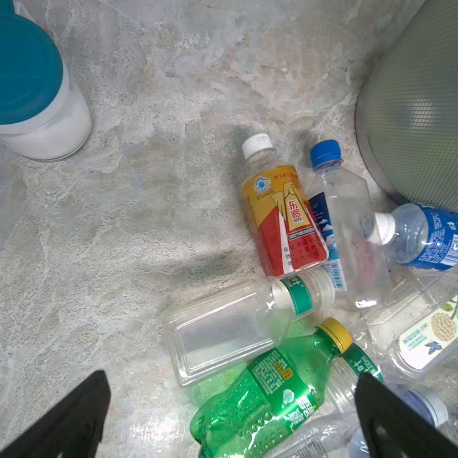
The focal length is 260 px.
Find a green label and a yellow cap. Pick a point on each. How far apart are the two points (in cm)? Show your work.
Green label: pixel (289, 395), depth ≈ 20.8 cm
Yellow cap: pixel (329, 325), depth ≈ 24.5 cm
Gap across the image ≈ 6.2 cm
Depth gap = 24.5 - 20.8 = 3.7 cm
Distance = √(gap across the image² + depth gap²) = √(6.2² + 3.7²) = 7.2 cm
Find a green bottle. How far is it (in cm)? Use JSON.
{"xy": [250, 417], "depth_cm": 20.8}
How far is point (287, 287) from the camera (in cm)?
24.1
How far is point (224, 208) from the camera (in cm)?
28.3
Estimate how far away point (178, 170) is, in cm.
28.2
